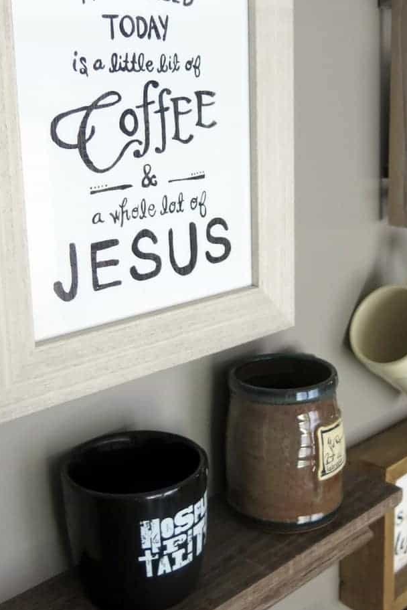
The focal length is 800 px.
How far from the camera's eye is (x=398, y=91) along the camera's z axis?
0.75 meters

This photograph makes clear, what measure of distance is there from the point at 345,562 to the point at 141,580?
379 mm

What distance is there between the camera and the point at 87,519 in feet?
1.74

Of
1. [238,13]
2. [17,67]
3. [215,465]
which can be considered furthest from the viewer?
[215,465]

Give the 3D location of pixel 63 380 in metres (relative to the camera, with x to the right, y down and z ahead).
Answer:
(-0.09, 0.05, 0.53)

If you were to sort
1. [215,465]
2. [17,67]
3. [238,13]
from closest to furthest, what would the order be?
[17,67]
[238,13]
[215,465]

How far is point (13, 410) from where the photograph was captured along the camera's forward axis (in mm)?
510

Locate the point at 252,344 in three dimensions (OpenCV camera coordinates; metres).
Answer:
(0.04, 0.04, 0.72)

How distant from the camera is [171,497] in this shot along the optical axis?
0.52m

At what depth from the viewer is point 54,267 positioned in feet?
1.71

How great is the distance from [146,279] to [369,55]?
1.15ft

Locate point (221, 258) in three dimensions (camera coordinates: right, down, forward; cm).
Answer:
(1, -4, 62)

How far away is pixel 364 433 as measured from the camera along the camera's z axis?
0.85 meters

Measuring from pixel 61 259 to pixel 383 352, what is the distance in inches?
16.4

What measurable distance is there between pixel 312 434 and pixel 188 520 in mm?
134

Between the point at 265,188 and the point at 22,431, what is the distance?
10.4 inches

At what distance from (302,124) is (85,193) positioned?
0.26 metres

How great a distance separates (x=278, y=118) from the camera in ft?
2.09

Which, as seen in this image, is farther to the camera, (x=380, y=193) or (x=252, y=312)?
(x=380, y=193)

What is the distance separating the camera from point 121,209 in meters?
0.55

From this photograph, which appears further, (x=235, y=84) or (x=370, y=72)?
(x=370, y=72)

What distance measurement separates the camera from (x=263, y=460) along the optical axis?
0.63 metres

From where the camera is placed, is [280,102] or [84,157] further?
[280,102]
